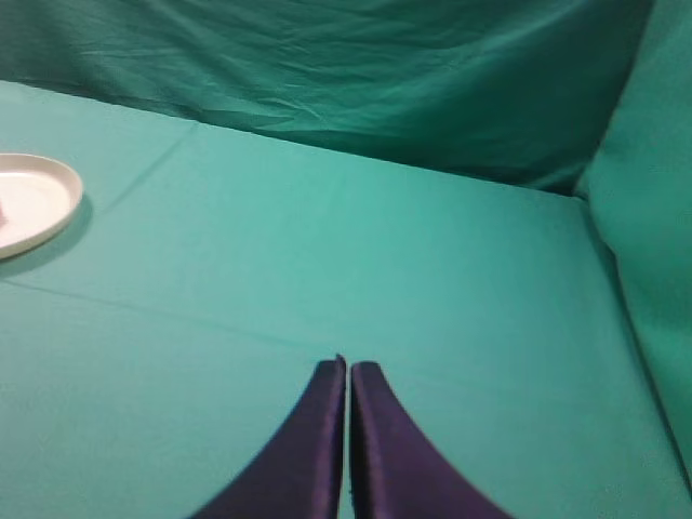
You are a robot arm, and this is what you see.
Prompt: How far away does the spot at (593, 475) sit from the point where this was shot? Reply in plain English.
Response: I'd estimate 15.4 in.

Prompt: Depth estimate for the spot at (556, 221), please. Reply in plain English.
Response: Maybe 26.1 in.

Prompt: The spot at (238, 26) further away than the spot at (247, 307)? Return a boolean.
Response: true

